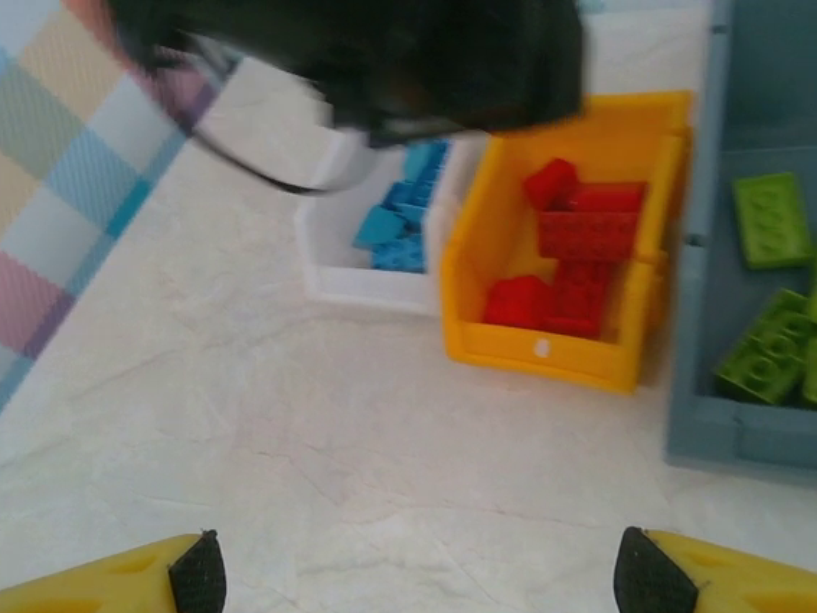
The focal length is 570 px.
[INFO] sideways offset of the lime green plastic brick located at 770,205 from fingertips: 22.0 centimetres right
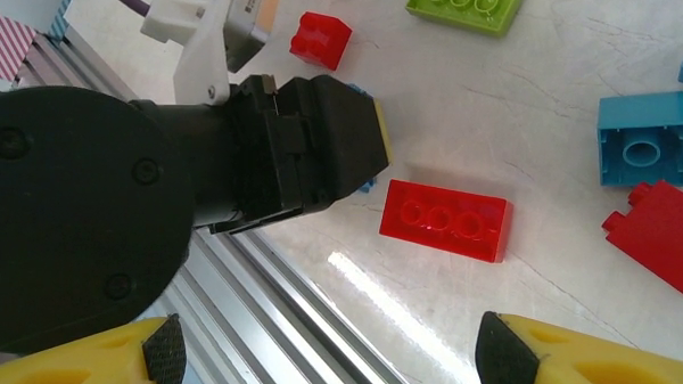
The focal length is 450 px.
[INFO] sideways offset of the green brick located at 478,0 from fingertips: 8.7 centimetres right
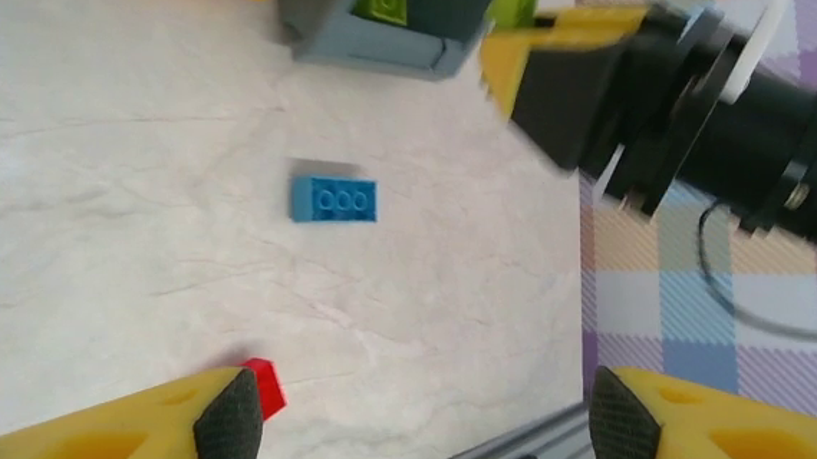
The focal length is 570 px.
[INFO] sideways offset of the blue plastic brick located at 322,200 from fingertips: 6.9 centimetres left
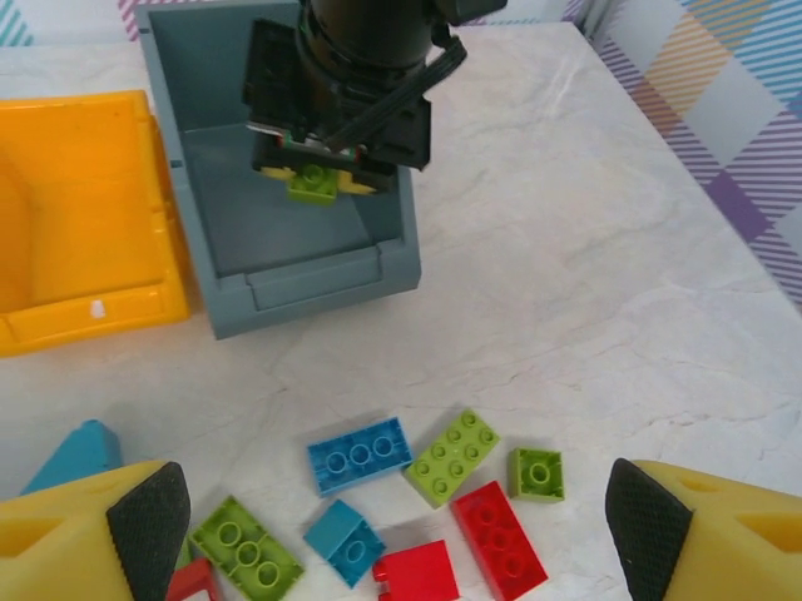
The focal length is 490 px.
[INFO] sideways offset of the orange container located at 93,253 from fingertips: 23.5 centimetres left
